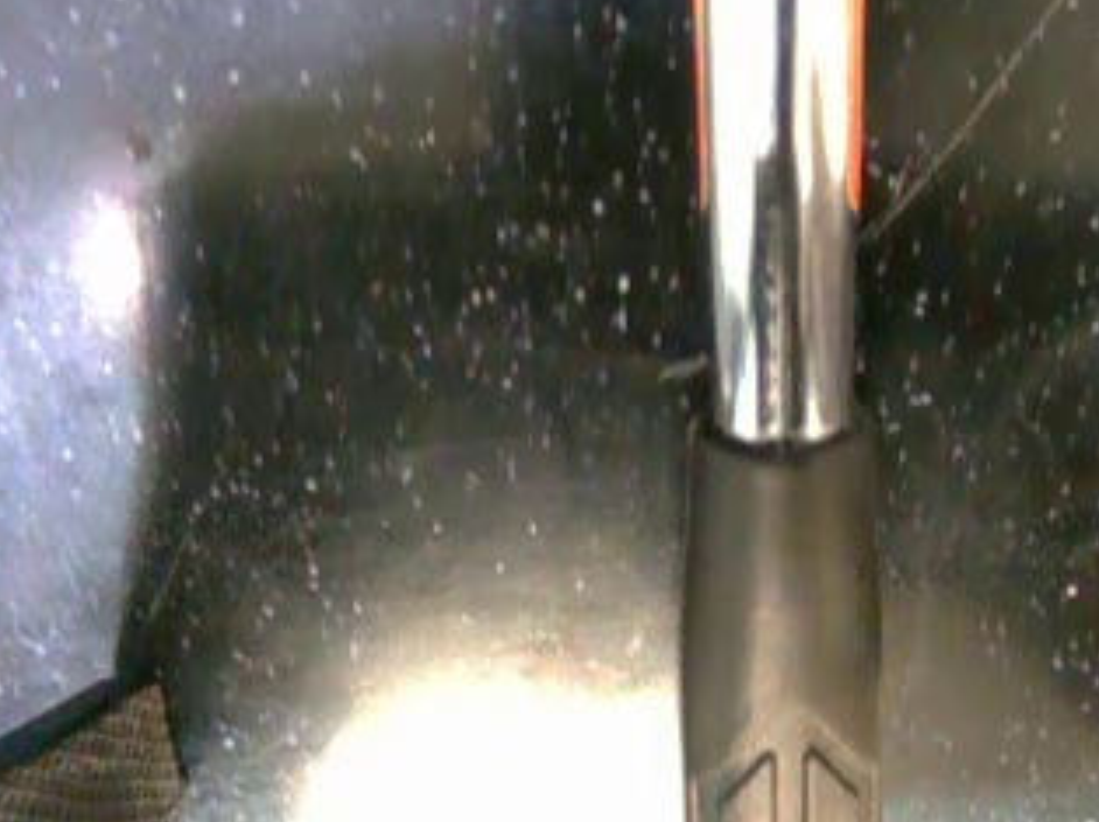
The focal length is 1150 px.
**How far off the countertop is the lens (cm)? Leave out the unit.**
8.6

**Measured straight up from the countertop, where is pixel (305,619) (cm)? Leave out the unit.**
0.0

